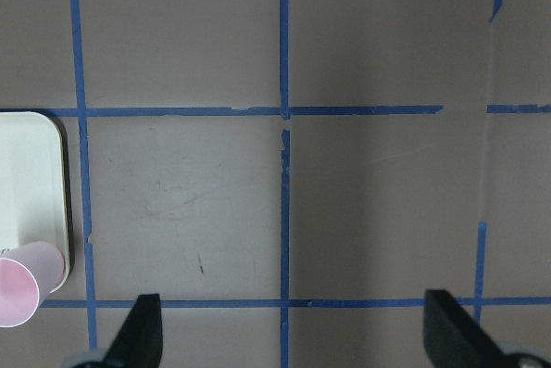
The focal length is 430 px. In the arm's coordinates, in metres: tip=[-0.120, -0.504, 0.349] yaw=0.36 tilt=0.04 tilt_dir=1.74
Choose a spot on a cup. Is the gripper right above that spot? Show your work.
Cup: pixel (10, 284)
Where the gripper would land: (268, 172)
Gap right in the picture: about -0.292 m
Gap up in the picture: about -0.114 m
Picture right, in the arm's axes = (cos(yaw), sin(yaw)) = (cos(0.36), sin(0.36)) = (0.936, 0.352)
Picture up, in the arm's axes = (-sin(yaw), cos(yaw)) = (-0.352, 0.936)
Move = gap right * picture right + gap up * picture up = -0.292 * (0.936, 0.352) + (-0.114) * (-0.352, 0.936) = (-0.233, -0.209) m
New position = tip + move = (-0.120, -0.504) + (-0.233, -0.209) = (-0.353, -0.713) m
Distance to move = sqrt((-0.233)^2 + (-0.209)^2) = 0.313 m
Lined up (within 0.02 m)? 0.313 >= 0.02, so no
